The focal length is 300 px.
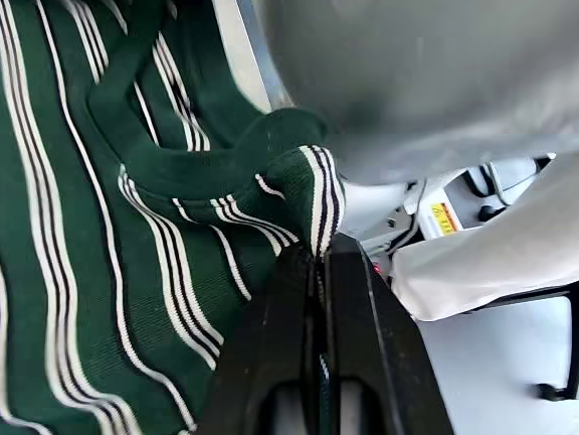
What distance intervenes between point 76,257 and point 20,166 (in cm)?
4.6

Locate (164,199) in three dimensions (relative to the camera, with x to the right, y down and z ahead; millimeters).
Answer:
(-46, -6, 112)

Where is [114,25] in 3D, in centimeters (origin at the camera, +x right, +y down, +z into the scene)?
(-8.5, -9.2, 15.2)

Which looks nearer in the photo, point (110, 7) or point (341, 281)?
point (341, 281)

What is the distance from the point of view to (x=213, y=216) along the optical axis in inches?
4.18

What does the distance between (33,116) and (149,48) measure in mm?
58

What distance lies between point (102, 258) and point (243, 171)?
58mm

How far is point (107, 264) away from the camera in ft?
0.347

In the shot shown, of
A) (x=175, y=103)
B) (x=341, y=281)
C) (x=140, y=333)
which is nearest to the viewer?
(x=341, y=281)

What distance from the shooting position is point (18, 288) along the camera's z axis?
0.322 feet

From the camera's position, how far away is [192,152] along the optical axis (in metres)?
0.118

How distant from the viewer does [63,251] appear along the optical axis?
10.7 centimetres

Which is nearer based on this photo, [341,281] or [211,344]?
[341,281]

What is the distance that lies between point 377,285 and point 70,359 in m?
0.094

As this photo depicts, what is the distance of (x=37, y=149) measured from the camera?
12.4cm

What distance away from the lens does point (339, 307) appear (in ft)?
0.201

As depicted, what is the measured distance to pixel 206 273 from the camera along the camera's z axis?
0.330 ft

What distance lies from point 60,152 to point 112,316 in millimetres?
74

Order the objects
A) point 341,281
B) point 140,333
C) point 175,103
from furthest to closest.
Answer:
1. point 175,103
2. point 140,333
3. point 341,281

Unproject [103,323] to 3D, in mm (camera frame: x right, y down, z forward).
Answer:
(-59, 34, 96)

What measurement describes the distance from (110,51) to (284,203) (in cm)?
12.0

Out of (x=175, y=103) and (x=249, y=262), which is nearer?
(x=249, y=262)

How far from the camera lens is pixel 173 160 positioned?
0.384 ft
